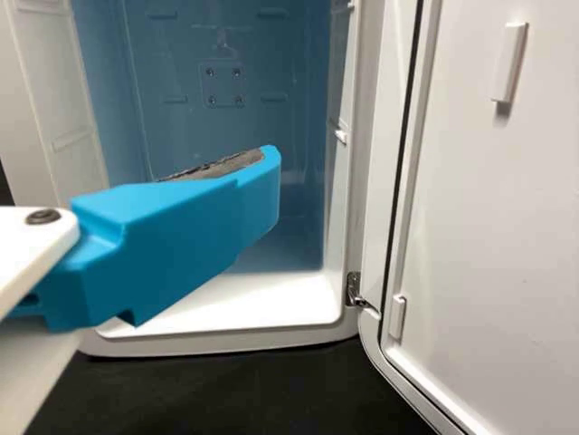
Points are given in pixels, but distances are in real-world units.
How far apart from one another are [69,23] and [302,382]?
0.338m

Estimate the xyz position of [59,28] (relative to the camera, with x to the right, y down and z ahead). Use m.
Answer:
(-0.170, -0.138, 0.294)

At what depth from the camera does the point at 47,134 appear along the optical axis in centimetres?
28.4

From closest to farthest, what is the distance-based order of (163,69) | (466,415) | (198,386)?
(466,415), (198,386), (163,69)

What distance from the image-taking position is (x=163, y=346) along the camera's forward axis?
0.340m

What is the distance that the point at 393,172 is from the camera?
0.853 feet

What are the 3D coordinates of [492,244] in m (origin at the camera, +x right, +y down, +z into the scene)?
(0.106, 0.015, 0.209)

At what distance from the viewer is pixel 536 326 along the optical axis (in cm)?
19.4

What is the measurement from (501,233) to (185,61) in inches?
13.15

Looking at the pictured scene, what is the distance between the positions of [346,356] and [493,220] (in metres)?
0.196

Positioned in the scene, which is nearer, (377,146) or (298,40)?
(377,146)

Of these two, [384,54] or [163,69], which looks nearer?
[384,54]

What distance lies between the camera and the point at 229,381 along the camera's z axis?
12.95 inches

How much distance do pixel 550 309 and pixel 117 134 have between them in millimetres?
375

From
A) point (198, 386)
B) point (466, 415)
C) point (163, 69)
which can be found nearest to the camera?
point (466, 415)

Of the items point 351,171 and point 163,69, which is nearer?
point 351,171

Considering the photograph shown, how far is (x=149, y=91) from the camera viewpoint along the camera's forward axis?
0.408 meters

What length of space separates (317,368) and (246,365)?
0.201 ft

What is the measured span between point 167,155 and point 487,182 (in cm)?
33.6

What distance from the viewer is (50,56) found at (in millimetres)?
284

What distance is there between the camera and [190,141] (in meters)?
0.433

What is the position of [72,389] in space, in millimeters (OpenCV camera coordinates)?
(-176, 141, 323)

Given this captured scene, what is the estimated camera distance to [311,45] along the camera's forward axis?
38.4cm
